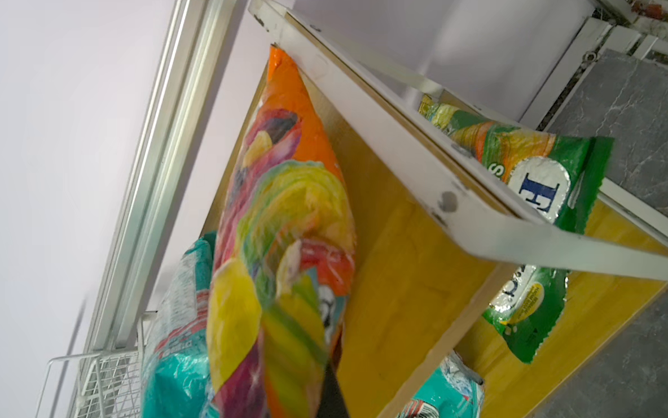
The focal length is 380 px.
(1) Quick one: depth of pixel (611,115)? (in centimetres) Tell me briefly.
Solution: By my estimate, pixel (611,115) is 39.0 centimetres from the camera.
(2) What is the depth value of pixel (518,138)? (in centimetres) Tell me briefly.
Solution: In camera coordinates, pixel (518,138) has a depth of 26.9 centimetres.
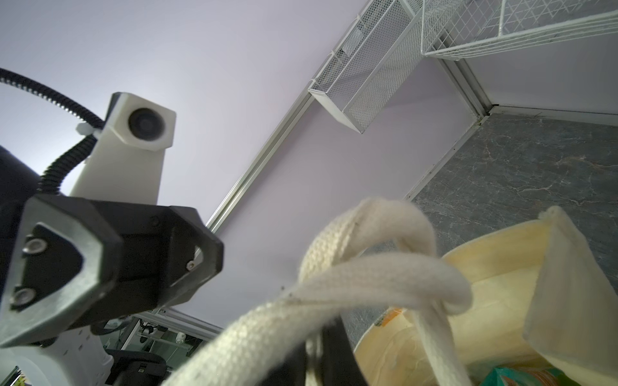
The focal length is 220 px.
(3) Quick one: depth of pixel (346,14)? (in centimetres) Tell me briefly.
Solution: By my estimate, pixel (346,14) is 47.4 centimetres from the camera.
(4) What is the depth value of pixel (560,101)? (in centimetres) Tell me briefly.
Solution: In camera coordinates, pixel (560,101) has a depth of 42.4 centimetres.
